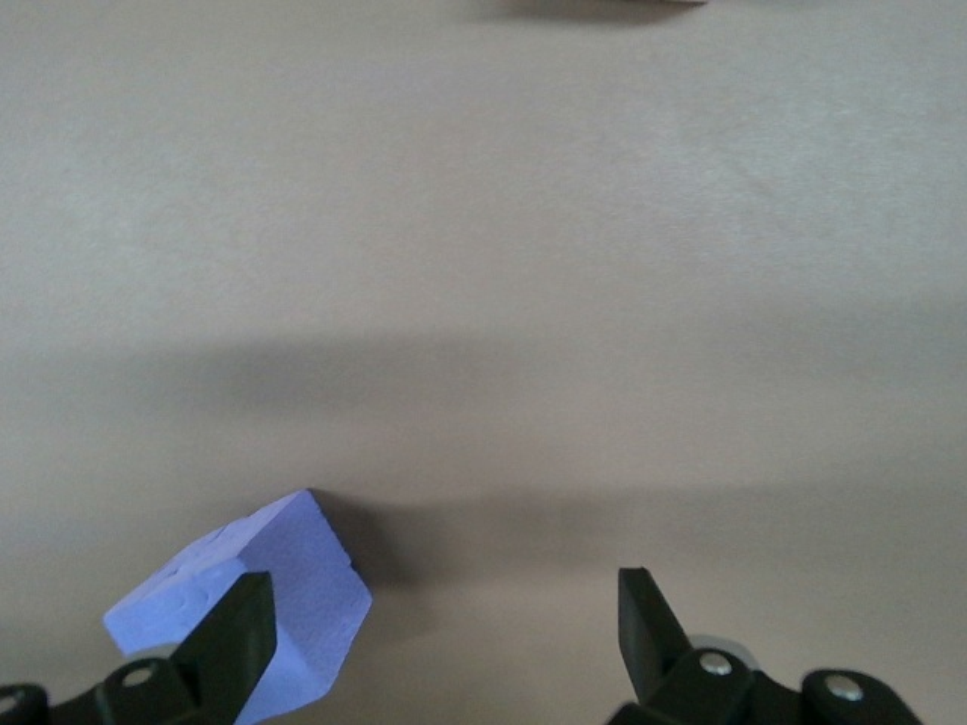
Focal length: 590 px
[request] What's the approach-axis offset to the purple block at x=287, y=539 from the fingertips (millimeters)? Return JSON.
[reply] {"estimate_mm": 56}
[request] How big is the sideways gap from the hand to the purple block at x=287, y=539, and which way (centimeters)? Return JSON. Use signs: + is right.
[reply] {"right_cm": -6.4}
